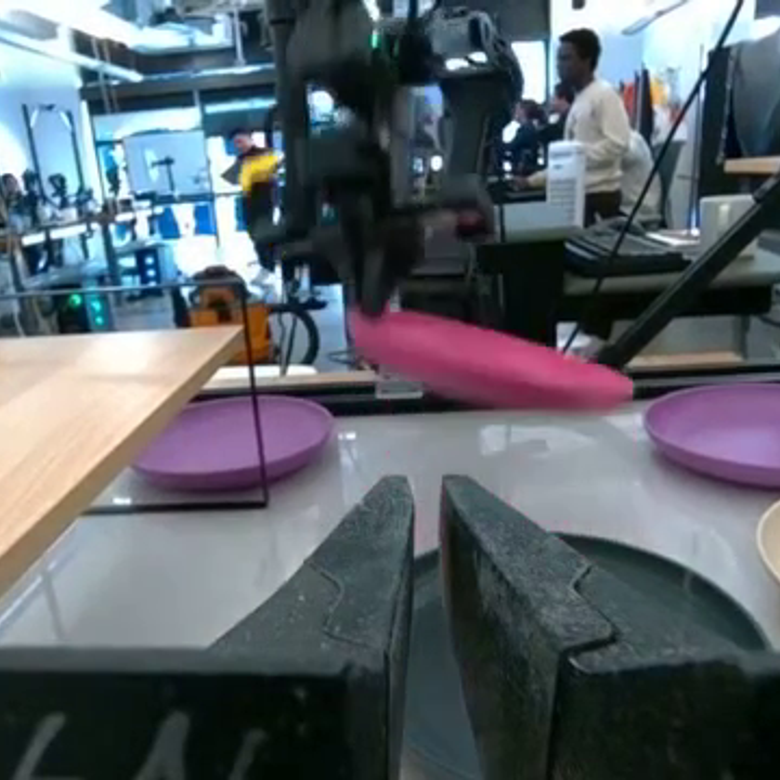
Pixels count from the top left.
How should I move, left or right, to get my gripper in line with the dark grey plate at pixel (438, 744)?
A) left
B) right
B
How far should the end effector advance along its axis to be level with the dark grey plate?
A) 7.1 centimetres
B) 15.5 centimetres
B
What vertical correction in the tool frame aligns the tool tip with the dark grey plate?
A) 20.9 centimetres down
B) 20.9 centimetres up
A
